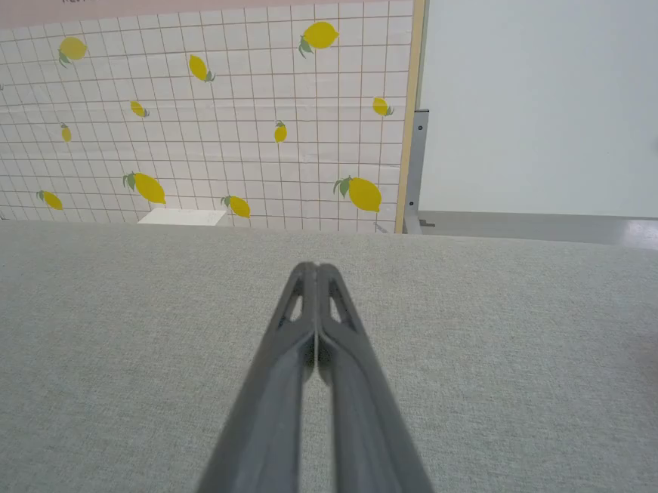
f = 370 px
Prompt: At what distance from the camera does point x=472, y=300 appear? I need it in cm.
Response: Roughly 32.3 cm

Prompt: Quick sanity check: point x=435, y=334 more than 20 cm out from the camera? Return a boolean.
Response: True

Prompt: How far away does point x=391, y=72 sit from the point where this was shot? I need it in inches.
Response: Roughly 30.9 in

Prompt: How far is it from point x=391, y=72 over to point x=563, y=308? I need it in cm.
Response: Roughly 62.9 cm

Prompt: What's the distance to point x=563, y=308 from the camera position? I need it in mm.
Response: Roughly 317 mm

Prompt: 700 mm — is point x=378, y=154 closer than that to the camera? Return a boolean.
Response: False

